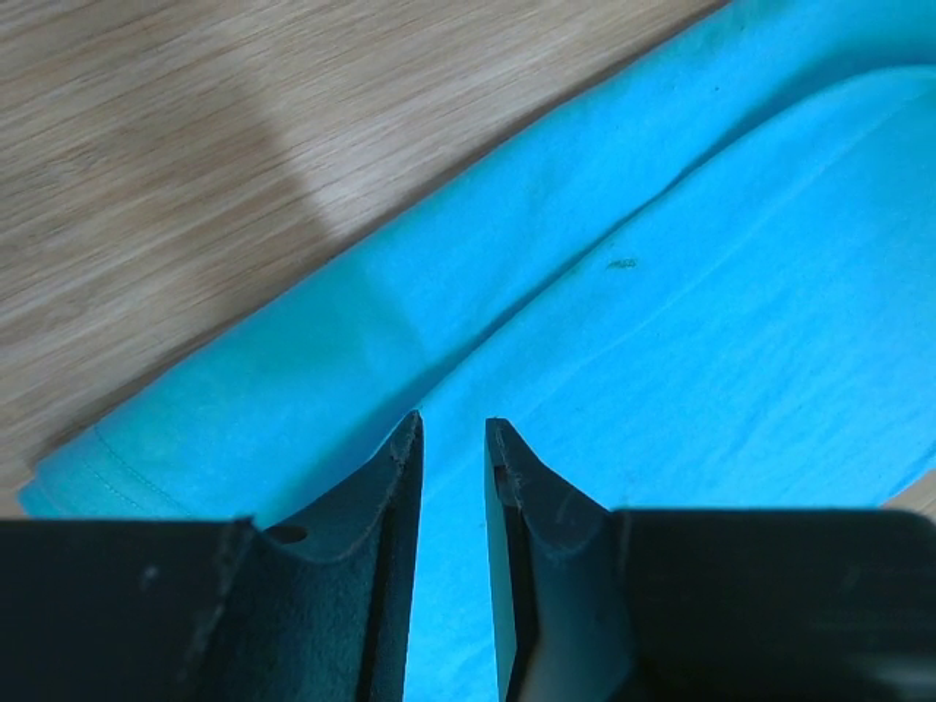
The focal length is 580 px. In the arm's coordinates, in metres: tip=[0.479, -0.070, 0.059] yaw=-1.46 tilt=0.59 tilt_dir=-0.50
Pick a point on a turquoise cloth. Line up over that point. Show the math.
Turquoise cloth: at (680, 281)
Spot straight below the gripper: (418, 373)
Error right in the picture ≈ 0.097 m
Error up in the picture ≈ 0.019 m
Picture right, in the arm's axes = (cos(yaw), sin(yaw)) = (cos(-1.46), sin(-1.46)) = (0.111, -0.994)
Picture up, in the arm's axes = (-sin(yaw), cos(yaw)) = (0.994, 0.111)
Move = error right × picture right + error up × picture up = 0.097 × (0.111, -0.994) + 0.019 × (0.994, 0.111) = (0.030, -0.094) m
Goal = tip + move = (0.479, -0.070) + (0.030, -0.094) = (0.509, -0.164) m
Distance to move = √(0.030² + (-0.094)²) = 0.099 m
Already lined up (within 0.02 m)? 0.099 ≥ 0.02, so no
